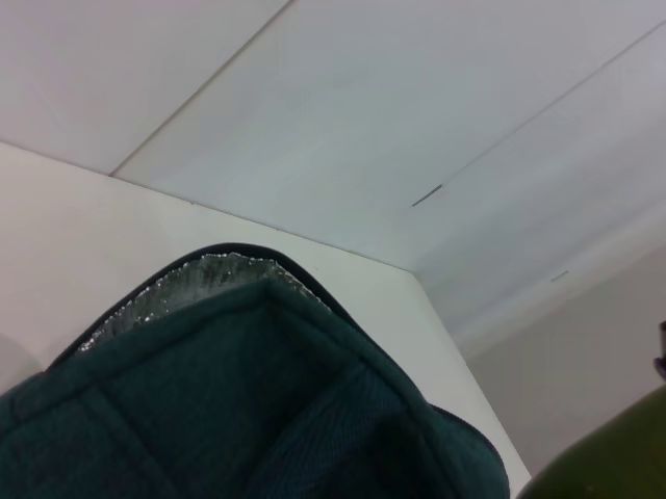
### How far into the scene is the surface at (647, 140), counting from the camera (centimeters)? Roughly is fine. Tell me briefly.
The estimated depth of the surface at (647, 140) from the camera is 91 centimeters.

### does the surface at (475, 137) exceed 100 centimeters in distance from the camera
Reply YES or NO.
NO

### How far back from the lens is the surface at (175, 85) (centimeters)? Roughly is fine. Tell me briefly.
The distance from the camera to the surface at (175, 85) is 45 centimeters.

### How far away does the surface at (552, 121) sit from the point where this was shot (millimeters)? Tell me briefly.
Relative to the camera, the surface at (552, 121) sits at a depth of 737 millimeters.

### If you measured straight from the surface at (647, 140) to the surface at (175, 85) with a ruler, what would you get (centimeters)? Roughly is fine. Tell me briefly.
The straight-line distance between the surface at (647, 140) and the surface at (175, 85) is 73 centimeters.

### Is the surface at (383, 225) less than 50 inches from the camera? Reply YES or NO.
YES

